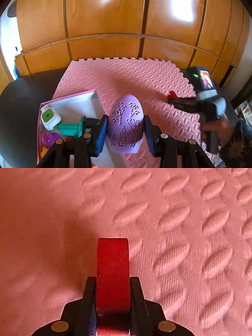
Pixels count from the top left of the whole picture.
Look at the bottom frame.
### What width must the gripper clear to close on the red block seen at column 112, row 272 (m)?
The width across the red block seen at column 112, row 272 works out to 0.016 metres.

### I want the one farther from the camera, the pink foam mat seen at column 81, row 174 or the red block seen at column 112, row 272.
Comparing the red block seen at column 112, row 272 and the pink foam mat seen at column 81, row 174, the more distant object is the pink foam mat.

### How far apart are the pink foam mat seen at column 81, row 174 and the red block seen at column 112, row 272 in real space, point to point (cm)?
The distance from the pink foam mat seen at column 81, row 174 to the red block seen at column 112, row 272 is 10.9 centimetres.

